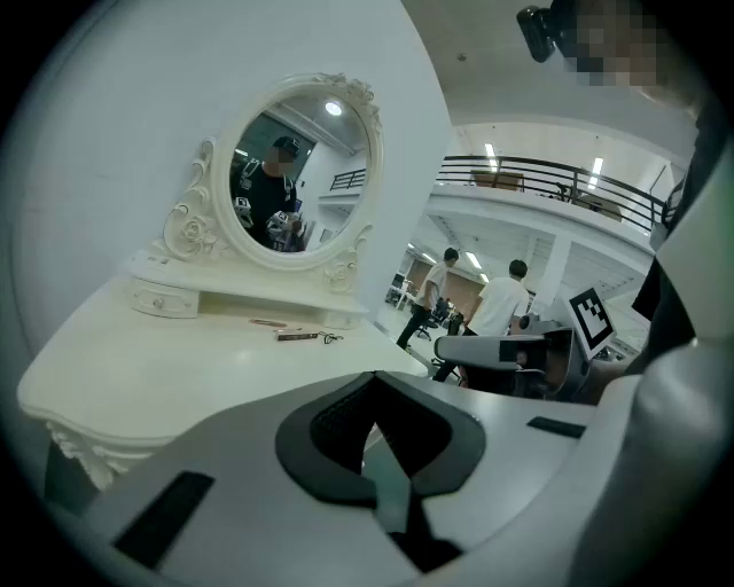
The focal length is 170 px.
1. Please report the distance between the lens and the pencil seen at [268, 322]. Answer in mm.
468 mm
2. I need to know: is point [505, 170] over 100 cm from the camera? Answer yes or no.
Yes
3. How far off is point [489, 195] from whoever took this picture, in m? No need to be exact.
2.11 m
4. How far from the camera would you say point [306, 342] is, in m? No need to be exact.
0.47 m
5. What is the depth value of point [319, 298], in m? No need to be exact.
0.59 m
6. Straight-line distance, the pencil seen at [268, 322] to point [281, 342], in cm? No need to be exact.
9 cm
